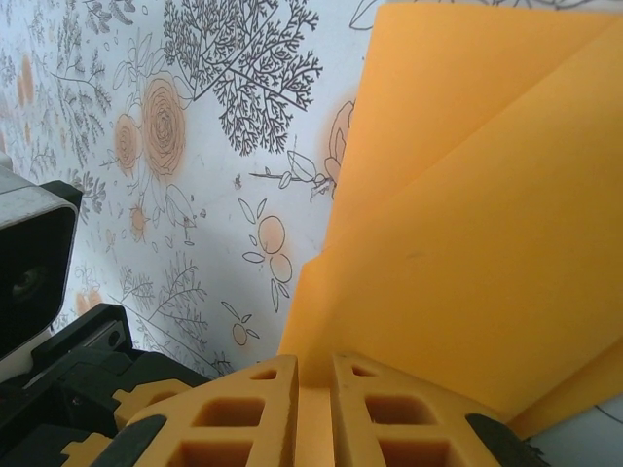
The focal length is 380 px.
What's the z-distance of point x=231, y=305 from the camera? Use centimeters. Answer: Around 13.5 cm.
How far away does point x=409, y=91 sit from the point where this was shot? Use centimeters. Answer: Around 7.0 cm.
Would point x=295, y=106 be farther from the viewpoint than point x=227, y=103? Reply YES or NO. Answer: NO.
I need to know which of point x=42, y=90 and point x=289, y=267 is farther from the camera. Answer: Point x=42, y=90.
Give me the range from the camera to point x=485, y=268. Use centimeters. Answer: Around 6.2 cm.
